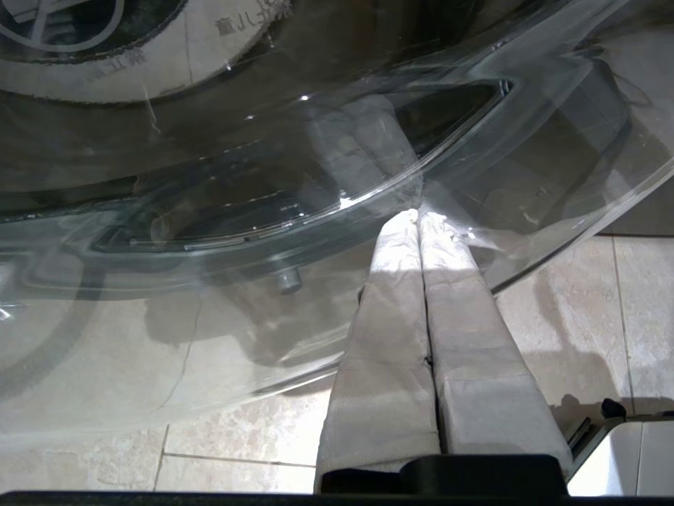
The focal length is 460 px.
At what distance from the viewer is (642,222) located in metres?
0.68

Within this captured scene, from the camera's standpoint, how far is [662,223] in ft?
2.21

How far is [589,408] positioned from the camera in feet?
2.08

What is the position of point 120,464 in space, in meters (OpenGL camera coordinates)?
(-0.298, -0.292, -0.649)

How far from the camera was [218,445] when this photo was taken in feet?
2.14

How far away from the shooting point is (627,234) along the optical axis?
2.362 ft

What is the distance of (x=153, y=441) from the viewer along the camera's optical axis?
0.66 m

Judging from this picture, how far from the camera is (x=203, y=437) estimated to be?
2.153 ft

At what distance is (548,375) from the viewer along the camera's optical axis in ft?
2.16

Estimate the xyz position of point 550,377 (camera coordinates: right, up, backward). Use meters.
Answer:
(0.321, -0.186, -0.658)

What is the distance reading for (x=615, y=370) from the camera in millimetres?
654

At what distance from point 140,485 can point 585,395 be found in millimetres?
646

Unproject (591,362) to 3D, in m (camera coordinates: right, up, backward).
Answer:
(0.387, -0.167, -0.660)
